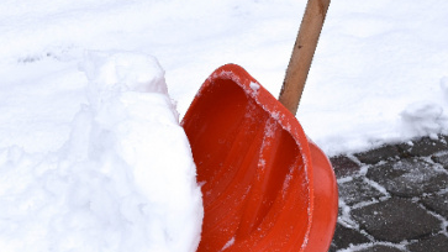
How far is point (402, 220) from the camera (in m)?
2.699
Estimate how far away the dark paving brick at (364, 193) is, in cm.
283.2
